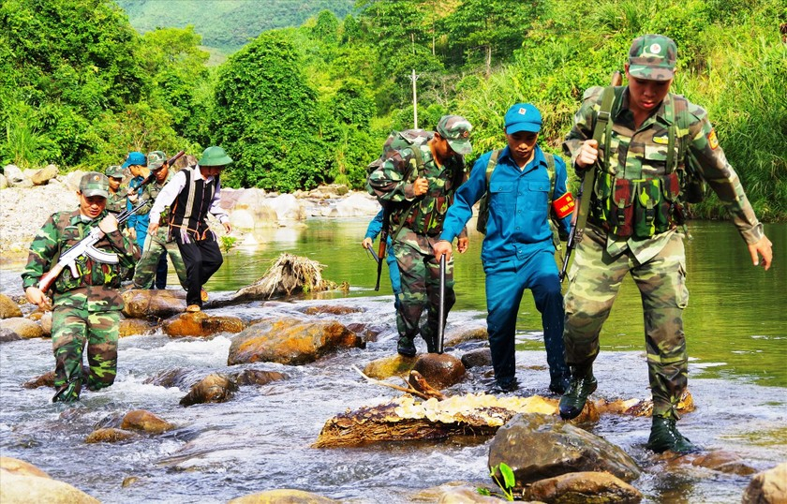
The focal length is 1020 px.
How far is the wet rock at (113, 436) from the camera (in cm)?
685.2
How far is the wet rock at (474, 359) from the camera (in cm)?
850.8
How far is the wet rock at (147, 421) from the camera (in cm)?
709.0
